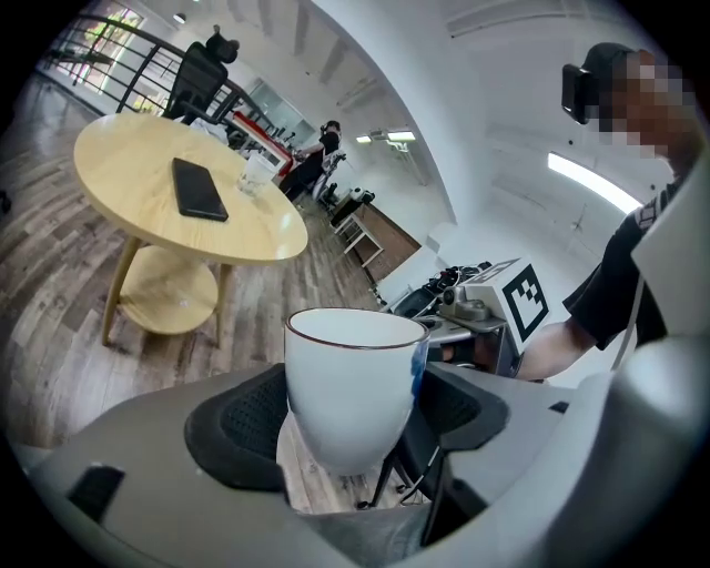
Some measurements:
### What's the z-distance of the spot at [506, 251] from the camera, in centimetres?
207

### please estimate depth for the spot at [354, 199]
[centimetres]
405

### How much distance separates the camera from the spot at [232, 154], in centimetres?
40

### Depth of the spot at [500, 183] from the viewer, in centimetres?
226

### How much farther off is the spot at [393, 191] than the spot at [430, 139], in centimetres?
255

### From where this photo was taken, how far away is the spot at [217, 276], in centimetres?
89

